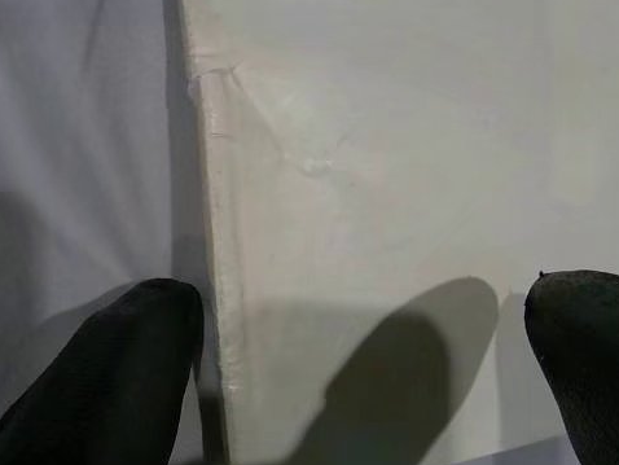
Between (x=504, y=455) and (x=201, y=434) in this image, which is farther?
(x=504, y=455)

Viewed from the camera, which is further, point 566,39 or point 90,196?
point 566,39

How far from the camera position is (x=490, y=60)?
120mm

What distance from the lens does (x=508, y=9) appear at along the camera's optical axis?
0.400 feet

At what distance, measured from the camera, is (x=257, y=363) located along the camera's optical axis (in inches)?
3.72

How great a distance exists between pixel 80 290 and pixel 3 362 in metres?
0.02

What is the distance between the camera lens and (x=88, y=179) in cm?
10.1

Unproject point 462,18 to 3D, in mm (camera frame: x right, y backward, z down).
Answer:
(34, -118, -48)

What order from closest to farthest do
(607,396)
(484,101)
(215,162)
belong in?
1. (607,396)
2. (215,162)
3. (484,101)

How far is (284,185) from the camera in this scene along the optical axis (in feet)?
0.33

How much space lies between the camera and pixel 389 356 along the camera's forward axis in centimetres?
10.4

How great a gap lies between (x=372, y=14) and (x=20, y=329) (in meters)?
0.09

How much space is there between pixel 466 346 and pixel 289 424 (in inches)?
1.67

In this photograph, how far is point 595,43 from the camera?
131mm

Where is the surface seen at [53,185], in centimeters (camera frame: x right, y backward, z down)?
(-4.8, -10.0, -0.9)

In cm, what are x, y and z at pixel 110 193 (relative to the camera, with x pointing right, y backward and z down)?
(-3.7, -10.1, -0.7)

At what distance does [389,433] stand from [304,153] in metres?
0.06

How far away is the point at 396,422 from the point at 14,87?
97mm

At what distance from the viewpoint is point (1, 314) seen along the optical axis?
3.77 inches

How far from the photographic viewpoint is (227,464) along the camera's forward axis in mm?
97

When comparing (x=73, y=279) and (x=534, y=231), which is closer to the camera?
(x=73, y=279)

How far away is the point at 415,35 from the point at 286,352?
7.2 cm

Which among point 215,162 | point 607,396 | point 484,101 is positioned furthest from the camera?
point 484,101
